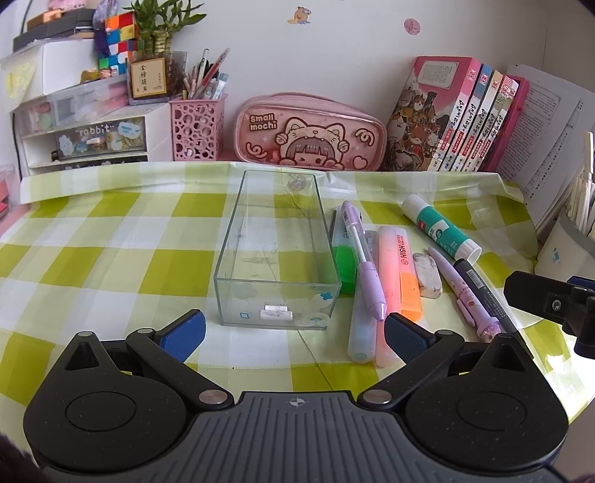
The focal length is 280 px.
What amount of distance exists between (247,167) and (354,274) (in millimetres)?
200

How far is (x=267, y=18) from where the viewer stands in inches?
12.58

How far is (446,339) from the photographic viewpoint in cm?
8.7

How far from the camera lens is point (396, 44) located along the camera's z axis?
35.3 cm

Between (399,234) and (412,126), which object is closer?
(399,234)

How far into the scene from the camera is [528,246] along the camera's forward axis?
0.298 m

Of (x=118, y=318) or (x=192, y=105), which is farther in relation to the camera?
(x=192, y=105)

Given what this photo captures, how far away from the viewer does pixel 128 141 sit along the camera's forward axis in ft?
0.902

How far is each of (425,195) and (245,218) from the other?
0.795 feet

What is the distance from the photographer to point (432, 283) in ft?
0.727

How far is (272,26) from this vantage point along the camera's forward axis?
32.9 centimetres

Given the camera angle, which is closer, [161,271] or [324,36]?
[161,271]

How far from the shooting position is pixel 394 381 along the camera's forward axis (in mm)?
66

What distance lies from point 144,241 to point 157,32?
306mm

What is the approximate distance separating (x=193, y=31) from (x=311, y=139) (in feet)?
0.889

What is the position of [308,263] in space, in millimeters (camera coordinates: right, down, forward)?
(10, 11, 240)

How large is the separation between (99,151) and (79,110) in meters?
0.064

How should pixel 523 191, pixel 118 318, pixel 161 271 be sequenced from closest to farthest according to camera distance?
pixel 118 318 < pixel 161 271 < pixel 523 191

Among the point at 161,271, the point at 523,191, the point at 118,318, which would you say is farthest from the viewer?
the point at 523,191

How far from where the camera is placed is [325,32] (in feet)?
1.120

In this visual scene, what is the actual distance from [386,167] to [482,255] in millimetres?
222

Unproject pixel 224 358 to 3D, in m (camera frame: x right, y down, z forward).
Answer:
(-0.045, 0.066, 0.159)

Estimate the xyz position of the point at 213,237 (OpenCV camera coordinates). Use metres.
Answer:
(-0.079, -0.013, 0.257)
